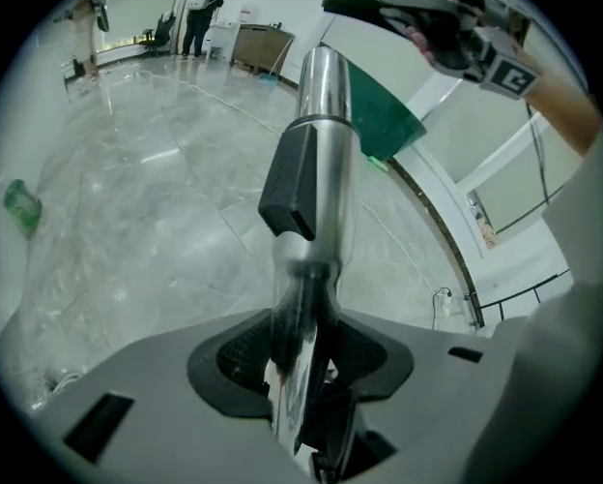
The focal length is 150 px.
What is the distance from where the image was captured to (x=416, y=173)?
4.247 feet

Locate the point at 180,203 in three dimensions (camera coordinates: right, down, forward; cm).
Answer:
(-32.3, -10.0, 31.5)

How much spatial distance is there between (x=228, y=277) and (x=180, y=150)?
18.91 inches

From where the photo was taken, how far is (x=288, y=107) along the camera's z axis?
36.22 inches

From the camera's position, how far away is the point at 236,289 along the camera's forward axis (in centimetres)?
30.4

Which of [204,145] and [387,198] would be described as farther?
[387,198]

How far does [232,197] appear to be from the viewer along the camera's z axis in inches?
15.39

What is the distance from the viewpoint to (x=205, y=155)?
0.405 metres

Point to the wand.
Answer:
(320, 130)

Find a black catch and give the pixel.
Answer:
(293, 182)

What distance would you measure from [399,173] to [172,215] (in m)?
1.967

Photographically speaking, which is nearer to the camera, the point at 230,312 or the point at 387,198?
the point at 230,312

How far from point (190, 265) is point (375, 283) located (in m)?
0.579

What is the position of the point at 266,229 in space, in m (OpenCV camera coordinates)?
(-0.098, -0.034, 0.398)

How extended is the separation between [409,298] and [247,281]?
0.685 meters

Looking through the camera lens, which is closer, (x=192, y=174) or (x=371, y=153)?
(x=192, y=174)

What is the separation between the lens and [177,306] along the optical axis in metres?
0.234

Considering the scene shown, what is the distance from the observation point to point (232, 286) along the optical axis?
303 mm

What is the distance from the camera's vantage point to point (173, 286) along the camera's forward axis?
245 mm
